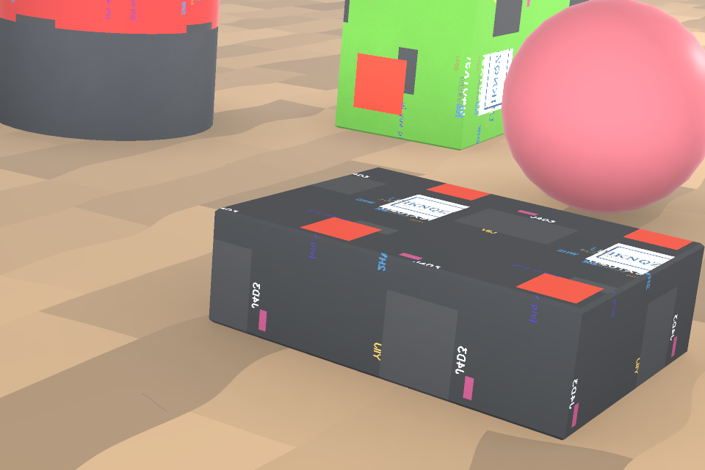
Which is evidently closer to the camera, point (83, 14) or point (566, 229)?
point (566, 229)

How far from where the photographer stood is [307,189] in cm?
32.1

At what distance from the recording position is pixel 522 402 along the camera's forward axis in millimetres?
260

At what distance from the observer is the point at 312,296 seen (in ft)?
0.938

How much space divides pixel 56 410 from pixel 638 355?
0.124m

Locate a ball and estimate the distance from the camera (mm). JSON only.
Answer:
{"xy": [606, 106], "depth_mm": 397}

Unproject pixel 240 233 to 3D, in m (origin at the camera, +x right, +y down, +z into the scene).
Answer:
(-0.025, 0.000, 0.294)

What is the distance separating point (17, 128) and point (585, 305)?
29.5 centimetres

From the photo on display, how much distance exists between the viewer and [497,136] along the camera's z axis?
55.0cm

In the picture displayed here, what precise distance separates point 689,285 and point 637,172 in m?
0.109

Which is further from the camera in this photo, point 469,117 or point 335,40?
point 335,40

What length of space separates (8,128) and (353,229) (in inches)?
9.36

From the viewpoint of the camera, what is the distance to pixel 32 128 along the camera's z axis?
482 millimetres

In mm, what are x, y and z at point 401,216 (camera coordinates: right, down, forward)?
(11, -4, 304)

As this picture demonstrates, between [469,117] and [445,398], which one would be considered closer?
[445,398]

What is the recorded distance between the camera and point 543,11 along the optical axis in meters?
0.566

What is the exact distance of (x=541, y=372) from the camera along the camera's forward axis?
0.257 m

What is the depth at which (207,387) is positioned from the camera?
26.8 centimetres
